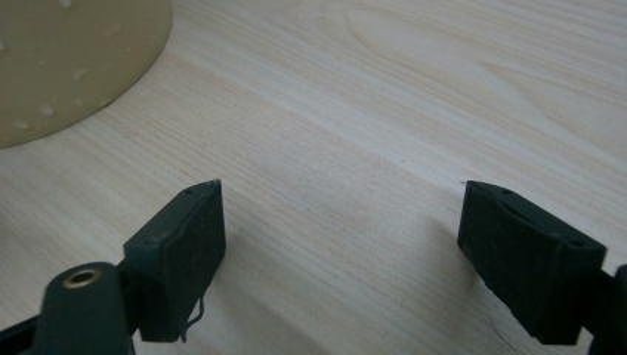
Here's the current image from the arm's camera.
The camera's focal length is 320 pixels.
Question: please estimate depth for point (389, 308)
Tell me briefly.
Answer: 3.8 inches from the camera.

Question: Say the depth of point (349, 127). Tell me briefly.
Answer: It's 5.0 inches away.

Question: Depth reading at point (339, 312)? Tell me briefly.
Answer: 3.7 inches or so.

Question: Point (113, 114) or point (402, 34), which one's closer? Tell me briefly.
Answer: I'd say point (113, 114).

Question: Please report the distance between the lens and point (506, 96). Tell me briefly.
Answer: Somewhere near 5.3 inches.

